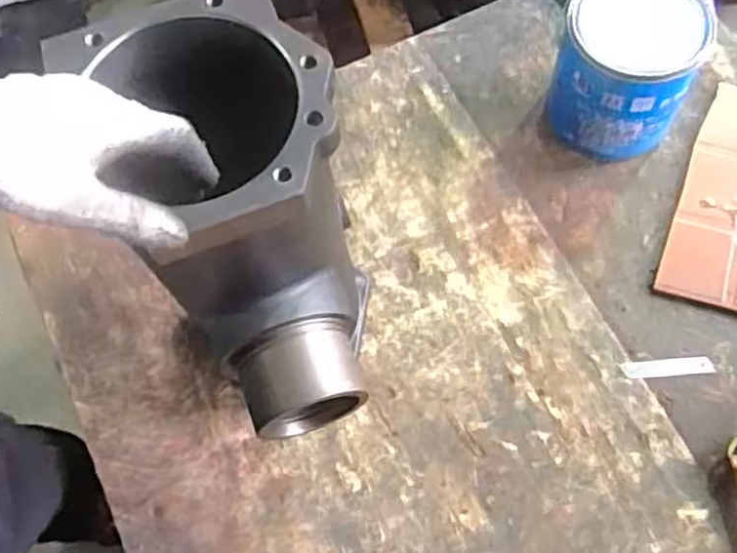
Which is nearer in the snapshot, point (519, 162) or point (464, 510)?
point (464, 510)

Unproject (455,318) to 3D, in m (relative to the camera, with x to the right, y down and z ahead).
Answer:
(0.101, 0.049, 0.869)

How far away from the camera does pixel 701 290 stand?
852 mm

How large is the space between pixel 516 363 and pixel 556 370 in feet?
0.148

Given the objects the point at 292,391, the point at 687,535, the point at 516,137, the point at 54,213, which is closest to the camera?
the point at 54,213

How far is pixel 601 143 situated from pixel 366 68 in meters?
0.327

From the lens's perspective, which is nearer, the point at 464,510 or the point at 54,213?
the point at 54,213

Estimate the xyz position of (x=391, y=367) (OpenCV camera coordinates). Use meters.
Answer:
(0.027, 0.104, 0.856)

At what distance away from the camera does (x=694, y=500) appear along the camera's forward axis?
2.563ft

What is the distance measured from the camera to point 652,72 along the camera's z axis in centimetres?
78.9

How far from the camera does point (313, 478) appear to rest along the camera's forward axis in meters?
0.813

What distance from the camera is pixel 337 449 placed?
0.824 m

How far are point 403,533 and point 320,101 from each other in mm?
488

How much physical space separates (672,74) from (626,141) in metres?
0.120

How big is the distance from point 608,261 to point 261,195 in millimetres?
548

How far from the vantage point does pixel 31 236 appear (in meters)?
0.933

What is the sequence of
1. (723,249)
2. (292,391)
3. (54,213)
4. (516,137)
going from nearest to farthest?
(54,213) < (292,391) < (723,249) < (516,137)

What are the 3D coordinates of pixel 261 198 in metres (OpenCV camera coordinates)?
(-0.066, -0.048, 0.468)

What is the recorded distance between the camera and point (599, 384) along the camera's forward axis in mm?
829

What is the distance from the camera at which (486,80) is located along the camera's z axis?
3.244 ft

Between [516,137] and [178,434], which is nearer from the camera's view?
[178,434]

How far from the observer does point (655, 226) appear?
0.898 meters
